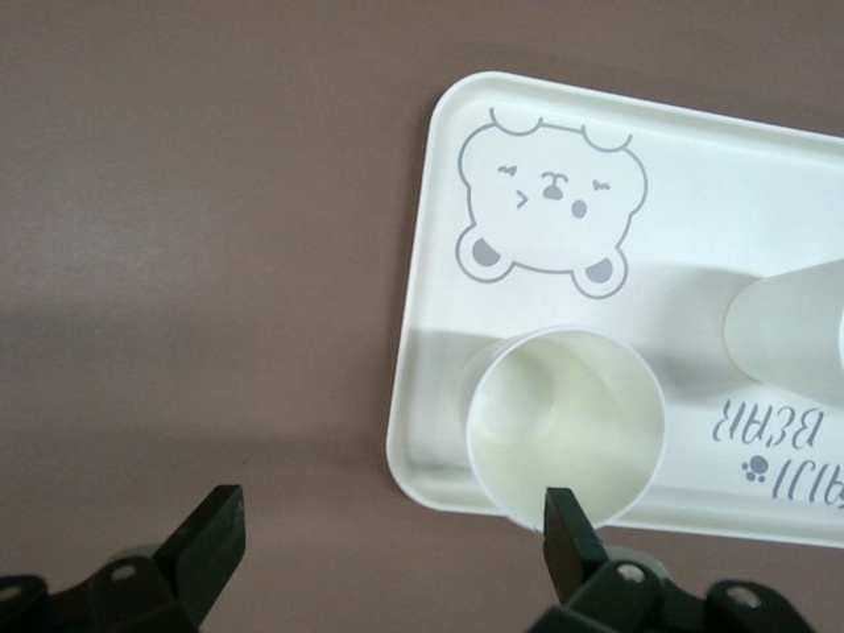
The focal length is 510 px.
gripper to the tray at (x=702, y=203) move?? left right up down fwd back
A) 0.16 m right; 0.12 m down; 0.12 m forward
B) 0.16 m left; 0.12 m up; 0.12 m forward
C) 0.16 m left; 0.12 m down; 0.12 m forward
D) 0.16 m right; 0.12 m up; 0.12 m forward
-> D
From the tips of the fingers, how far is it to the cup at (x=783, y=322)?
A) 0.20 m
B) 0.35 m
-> A
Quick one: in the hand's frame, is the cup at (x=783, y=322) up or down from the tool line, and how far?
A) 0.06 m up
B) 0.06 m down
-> A
